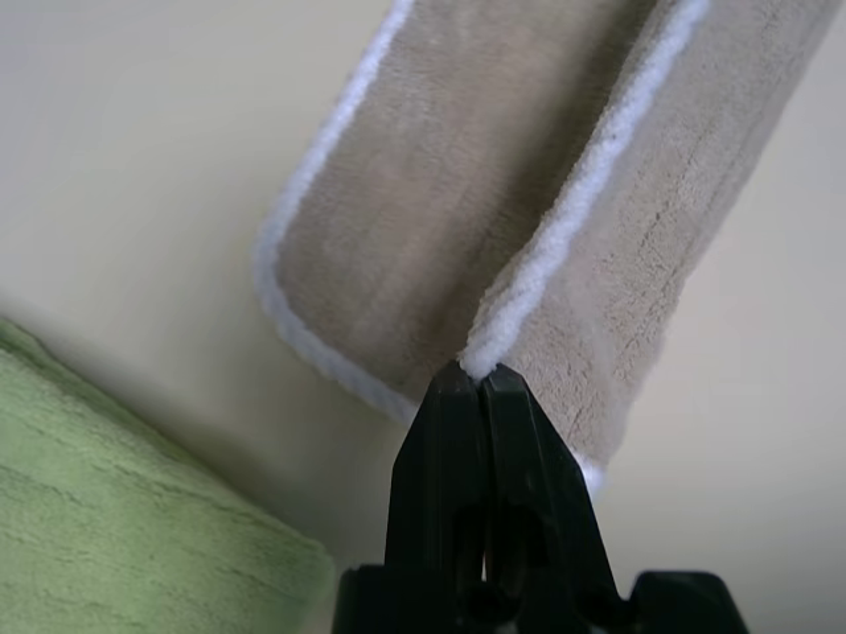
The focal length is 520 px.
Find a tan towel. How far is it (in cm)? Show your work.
Location: (459, 138)
Endpoints: (353, 77), (702, 252)
Span in the image = √((702 - 353)² + (252 - 77)²) = 390 px
Actual span ≈ 14.8 cm
Distance from the camera = focal length · actual span / span in the image = 520 · 14.8 / 390 = 19.7 cm
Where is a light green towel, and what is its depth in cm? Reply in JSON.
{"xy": [124, 538], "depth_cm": 15.4}
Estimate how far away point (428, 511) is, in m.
0.073
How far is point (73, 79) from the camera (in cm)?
20.8
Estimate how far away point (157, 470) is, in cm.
15.7
